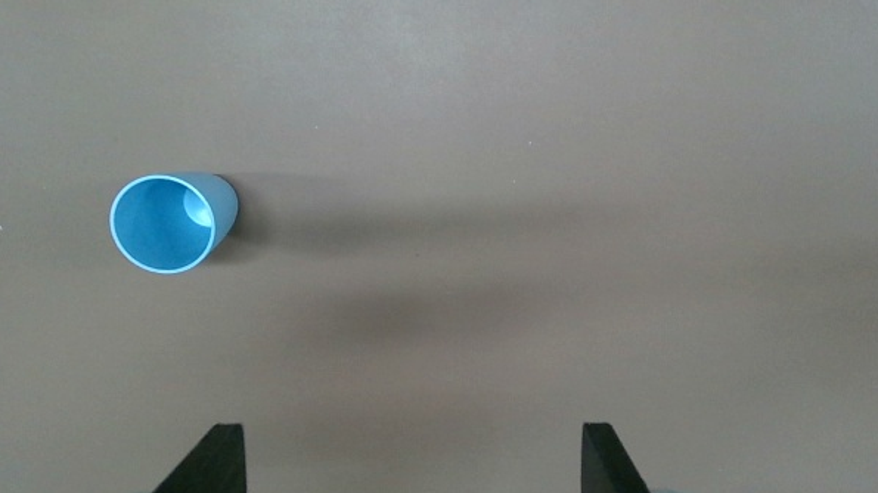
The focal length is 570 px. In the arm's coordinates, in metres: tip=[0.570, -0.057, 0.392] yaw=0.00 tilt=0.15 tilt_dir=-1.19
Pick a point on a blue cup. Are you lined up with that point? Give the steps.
Blue cup: pixel (170, 219)
Where the gripper would land: (418, 193)
Gap right in the image ~ -0.221 m
Gap up in the image ~ -0.011 m
Image right, in the arm's axes = (cos(yaw), sin(yaw)) = (cos(0.00), sin(0.00)) = (1.000, 0.000)
Image up, in the arm's axes = (-sin(yaw), cos(yaw)) = (0.000, 1.000)
Move = gap right * image right + gap up * image up = -0.221 * (1.000, 0.000) + (-0.011) * (0.000, 1.000) = (-0.221, -0.011) m
New position = tip + move = (0.570, -0.057) + (-0.221, -0.011) = (0.349, -0.068) m
Length of the move = sqrt((-0.221)**2 + (-0.011)**2) = 0.221 m
Lined up (within 0.02 m)? 0.221 >= 0.02, so no
